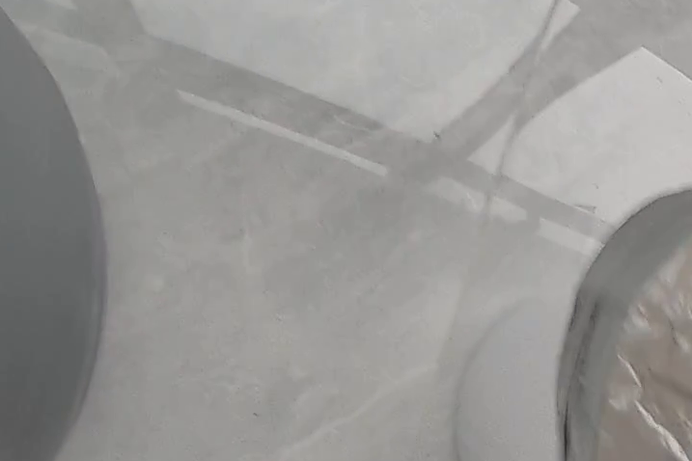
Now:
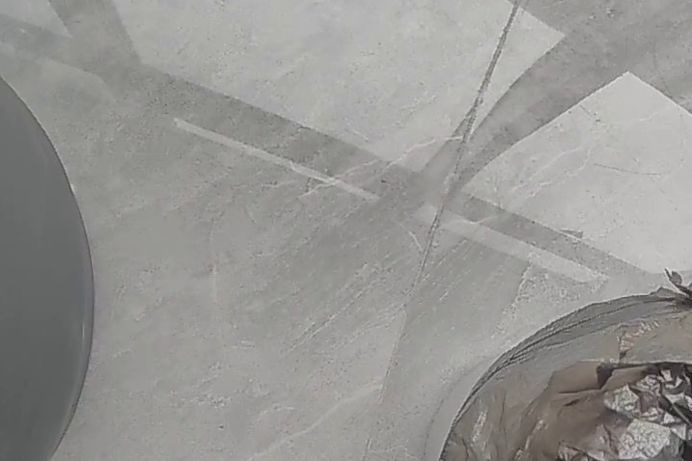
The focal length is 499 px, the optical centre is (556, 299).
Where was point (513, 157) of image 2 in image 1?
[575, 113]
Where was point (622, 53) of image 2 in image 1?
[680, 8]
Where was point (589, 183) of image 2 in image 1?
[651, 145]
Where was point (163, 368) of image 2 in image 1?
[186, 348]
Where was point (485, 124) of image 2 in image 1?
[545, 77]
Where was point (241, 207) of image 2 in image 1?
[276, 162]
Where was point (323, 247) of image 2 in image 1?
[370, 208]
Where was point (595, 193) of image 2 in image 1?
[658, 156]
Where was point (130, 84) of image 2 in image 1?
[147, 22]
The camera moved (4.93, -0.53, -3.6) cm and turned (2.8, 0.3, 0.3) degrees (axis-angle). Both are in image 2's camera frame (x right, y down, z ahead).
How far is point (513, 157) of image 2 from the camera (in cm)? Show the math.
Same point in image 1: (575, 113)
Lens distortion: small
With the camera's turn undone = (575, 113) rotated by (-2.8, -0.3, -0.3) degrees = (571, 140)
Shift in x = 571 - 513 = 58 px
Pixels from centre = 571 - 556 = 15 px
Depth = (focal length · move right - pixels from centre · move ahead) / shift = (499 · 4.93 - 15 · (-3.6)) / 58 = (2460.07 - (-54)) / 58 = 2514.07 / 58 = 43.3 cm
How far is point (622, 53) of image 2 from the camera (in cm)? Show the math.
Same point in image 1: (680, 8)
Lens distortion: too large to triangulate
Estimated depth ≈ 48.8 cm
